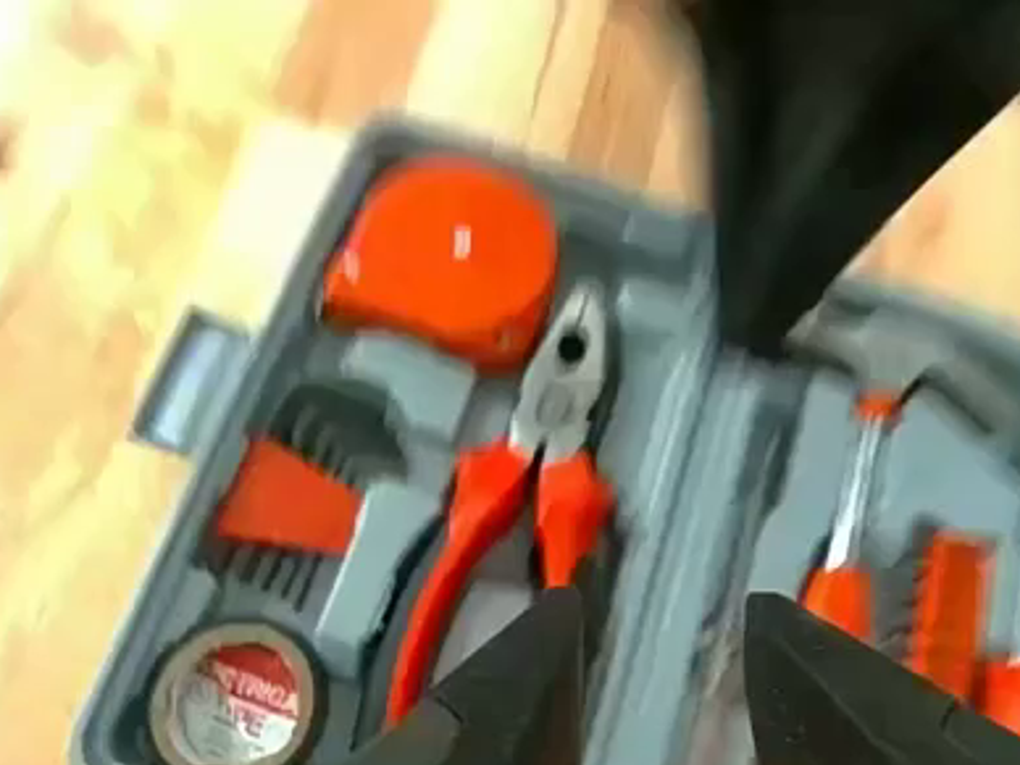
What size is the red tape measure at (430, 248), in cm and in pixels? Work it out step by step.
Physical size: about 5.9 cm
Edge pixels: (355, 222), (554, 291)
Apparent size = sqrt((554 - 355)^2 + (291 - 222)^2) = 211 px
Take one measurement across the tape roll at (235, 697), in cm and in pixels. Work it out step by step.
Physical size: about 3.9 cm
Edge pixels: (151, 708), (316, 708)
Apparent size = 316 - 151 = 165 px
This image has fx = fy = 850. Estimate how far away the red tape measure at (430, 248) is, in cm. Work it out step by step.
Distance = focal length * physical size / apparent size = 850 * 5.9 / 211 = 23.8 cm
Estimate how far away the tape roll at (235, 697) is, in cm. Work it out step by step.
Distance = focal length * physical size / apparent size = 850 * 3.9 / 165 = 20.1 cm
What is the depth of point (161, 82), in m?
0.28
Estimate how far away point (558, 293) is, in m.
0.25
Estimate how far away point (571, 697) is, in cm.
8.6
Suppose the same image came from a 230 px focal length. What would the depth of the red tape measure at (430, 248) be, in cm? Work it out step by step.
Distance = focal length * physical size / apparent size = 230 * 5.9 / 211 = 6.4 cm
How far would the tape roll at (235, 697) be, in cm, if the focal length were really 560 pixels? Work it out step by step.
Distance = focal length * physical size / apparent size = 560 * 3.9 / 165 = 13.2 cm
